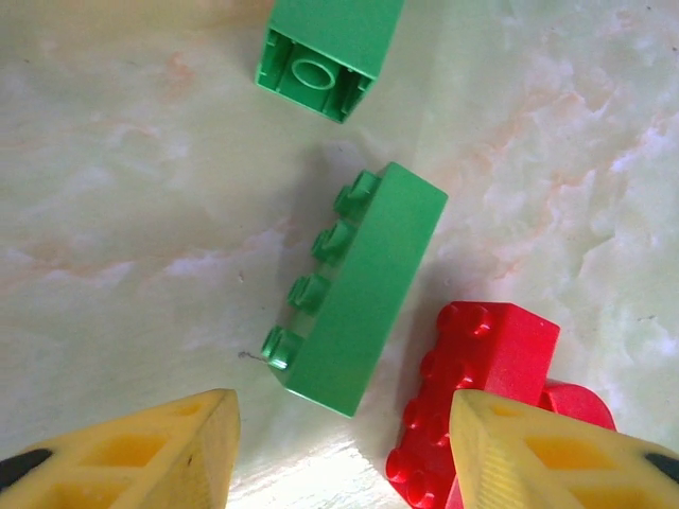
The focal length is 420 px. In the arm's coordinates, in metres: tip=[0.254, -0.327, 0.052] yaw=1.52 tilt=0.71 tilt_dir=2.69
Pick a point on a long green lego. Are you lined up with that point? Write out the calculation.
Long green lego: at (324, 355)
Spot straight below the gripper: (336, 380)
Offset right in the image ≈ -0.002 m
Offset up in the image ≈ 0.006 m
Image right, in the arm's axes = (cos(yaw), sin(yaw)) = (cos(1.52), sin(1.52)) = (0.051, 0.999)
Image up, in the arm's axes = (-sin(yaw), cos(yaw)) = (-0.999, 0.051)
Move = offset right * image right + offset up * image up = -0.002 * (0.051, 0.999) + 0.006 * (-0.999, 0.051) = (-0.006, -0.002) m
Target = tip + move = (0.254, -0.327) + (-0.006, -0.002) = (0.248, -0.329) m
Distance to move = sqrt((-0.006)^2 + (-0.002)^2) = 0.006 m
Lined up (within 0.02 m)? 0.006 < 0.02, so yes
